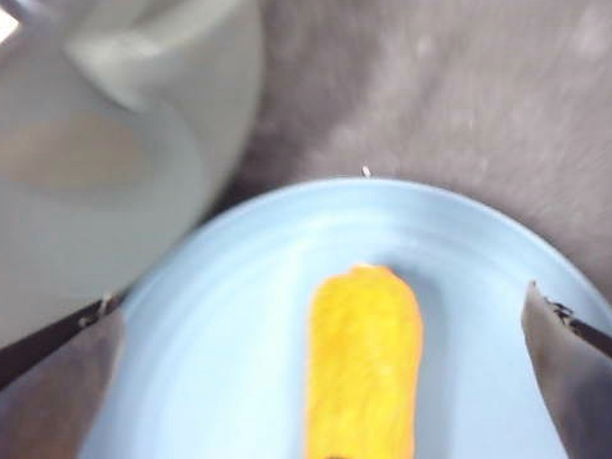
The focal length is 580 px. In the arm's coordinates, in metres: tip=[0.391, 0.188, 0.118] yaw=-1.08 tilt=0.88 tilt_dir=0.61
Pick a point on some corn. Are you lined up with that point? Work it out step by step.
Corn: pixel (363, 370)
Going straight down, the gripper lands at: (352, 375)
Offset right in the image ≈ 0.003 m
Offset up in the image ≈ 0.002 m
Image right, in the arm's axes = (cos(yaw), sin(yaw)) = (cos(-1.08), sin(-1.08)) = (0.471, -0.882)
Image up, in the arm's axes = (-sin(yaw), cos(yaw)) = (0.882, 0.471)
Move = offset right · image right + offset up · image up = 0.003 · (0.471, -0.882) + 0.002 · (0.882, 0.471) = (0.003, -0.002) m
New position = tip + move = (0.391, 0.188) + (0.003, -0.002) = (0.394, 0.186) m
Length of the move = √(0.003² + (-0.002)²) = 0.004 m
Lined up (within 0.02 m)? 0.004 < 0.02, so yes
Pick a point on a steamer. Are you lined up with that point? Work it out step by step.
Steamer: pixel (100, 151)
Going straight down, the gripper lands at: (352, 375)
Offset right in the image ≈ -0.071 m
Offset up in the image ≈ 0.055 m
Image right, in the arm's axes = (cos(yaw), sin(yaw)) = (cos(-1.08), sin(-1.08)) = (0.471, -0.882)
Image up, in the arm's axes = (-sin(yaw), cos(yaw)) = (0.882, 0.471)
Move = offset right · image right + offset up · image up = -0.071 · (0.471, -0.882) + 0.055 · (0.882, 0.471) = (0.015, 0.089) m
New position = tip + move = (0.391, 0.188) + (0.015, 0.089) = (0.406, 0.277) m
Length of the move = √(0.015² + 0.089²) = 0.090 m
Lined up (within 0.02 m)? 0.090 ≥ 0.02, so no
